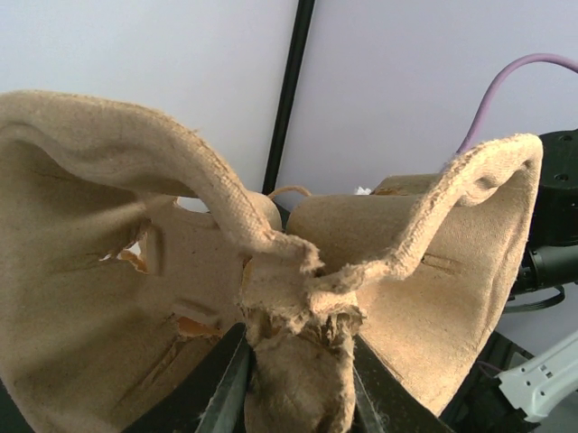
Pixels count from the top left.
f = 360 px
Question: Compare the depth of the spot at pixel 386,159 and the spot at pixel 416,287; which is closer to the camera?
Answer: The spot at pixel 416,287.

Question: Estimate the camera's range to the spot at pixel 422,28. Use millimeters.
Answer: 726 mm.

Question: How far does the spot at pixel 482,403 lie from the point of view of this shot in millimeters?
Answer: 520 mm.

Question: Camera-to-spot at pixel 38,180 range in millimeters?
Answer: 100 mm.

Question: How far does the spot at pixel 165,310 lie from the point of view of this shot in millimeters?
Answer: 134 mm.

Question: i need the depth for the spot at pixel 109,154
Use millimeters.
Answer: 77 mm.

